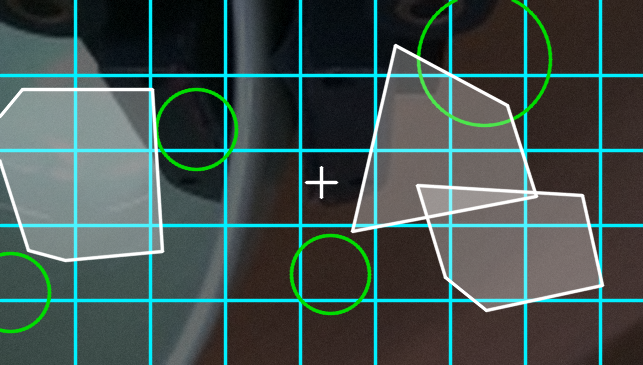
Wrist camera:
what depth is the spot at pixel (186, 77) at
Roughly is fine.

Estimated at 7 cm.

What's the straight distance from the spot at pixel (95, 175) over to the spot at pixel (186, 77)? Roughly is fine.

They're about 7 cm apart.

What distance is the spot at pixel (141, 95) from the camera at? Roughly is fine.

I'd say 8 cm.

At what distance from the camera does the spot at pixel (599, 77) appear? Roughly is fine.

Roughly 12 cm from the viewpoint.

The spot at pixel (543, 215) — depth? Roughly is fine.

Somewhere near 13 cm.

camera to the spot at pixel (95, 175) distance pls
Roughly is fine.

That's 14 cm.

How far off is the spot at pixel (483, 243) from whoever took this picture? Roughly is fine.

Its depth is about 13 cm.

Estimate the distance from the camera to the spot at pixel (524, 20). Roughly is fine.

About 12 cm.

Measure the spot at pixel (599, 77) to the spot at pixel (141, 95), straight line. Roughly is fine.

Roughly 7 cm in a straight line.

